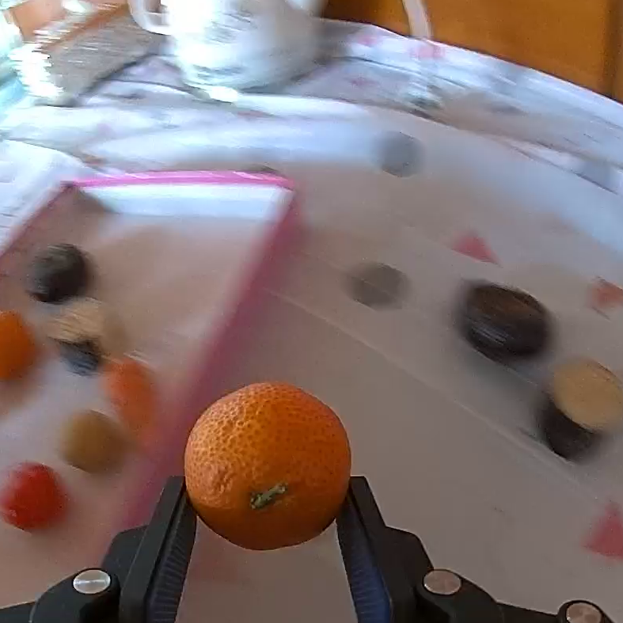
Query: If the robot clears objects from right to left in the image, which does it pick first, the orange at (268, 455) or the dark round fruit at (506, 323)?
Result: the dark round fruit
Query: If this photo were converted to a disparity image with closer points shown lighter, which would be lighter, the orange at (268, 455) or the dark round fruit at (506, 323)?
Result: the orange
Query: With left and right reversed by mistake, which of the dark round fruit at (506, 323) or the orange at (268, 455) would be picked as 'the one on the right'?
Result: the orange
Query: If the camera's view of one object were obstructed by the other after lining them up, which would be doing the obstructing, the dark round fruit at (506, 323) or the orange at (268, 455)?
Result: the orange
Query: Would cropping away the right half of this picture keep the part of the pink-rimmed tray at (185, 251) in view?
Result: yes
